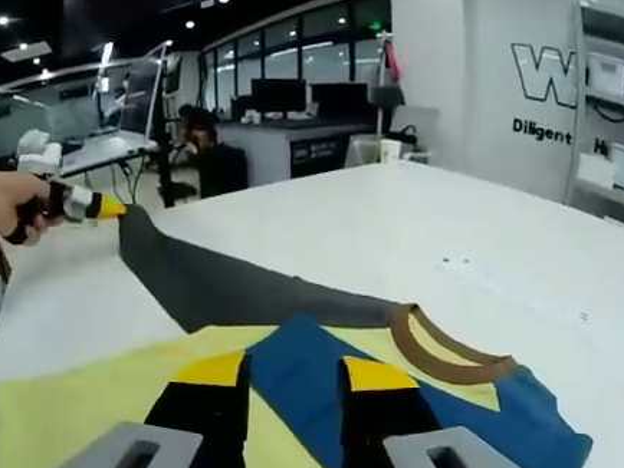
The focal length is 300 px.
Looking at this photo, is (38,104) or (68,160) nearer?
(68,160)

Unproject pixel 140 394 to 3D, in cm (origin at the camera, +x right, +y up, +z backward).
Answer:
(-13.7, -13.5, -19.6)

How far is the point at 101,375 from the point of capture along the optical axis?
204mm

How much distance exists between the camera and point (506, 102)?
1.93 meters

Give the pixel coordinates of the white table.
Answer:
[386, 218]

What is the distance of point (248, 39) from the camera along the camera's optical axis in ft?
15.53

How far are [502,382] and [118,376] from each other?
0.33 metres

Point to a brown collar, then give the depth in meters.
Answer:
(444,355), 0.245 meters

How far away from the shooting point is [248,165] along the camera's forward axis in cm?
259.1

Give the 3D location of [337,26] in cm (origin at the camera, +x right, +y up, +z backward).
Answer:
(39.7, 278.3, -340.6)

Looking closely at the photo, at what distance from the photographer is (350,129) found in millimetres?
2484

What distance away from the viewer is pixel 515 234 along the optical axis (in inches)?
19.28

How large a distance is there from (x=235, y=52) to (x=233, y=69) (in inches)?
14.41

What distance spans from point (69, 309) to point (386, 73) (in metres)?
2.68

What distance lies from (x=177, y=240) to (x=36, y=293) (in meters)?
0.24

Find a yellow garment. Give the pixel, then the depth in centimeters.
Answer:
(84, 427), 15.1 centimeters

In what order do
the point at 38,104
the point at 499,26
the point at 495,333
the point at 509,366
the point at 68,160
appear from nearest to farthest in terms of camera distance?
the point at 509,366 → the point at 495,333 → the point at 68,160 → the point at 499,26 → the point at 38,104

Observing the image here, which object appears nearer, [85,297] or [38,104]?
[85,297]

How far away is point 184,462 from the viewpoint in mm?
49

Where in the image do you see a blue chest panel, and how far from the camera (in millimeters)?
(486, 412), 181 millimeters

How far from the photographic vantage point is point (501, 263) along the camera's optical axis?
1.306 ft
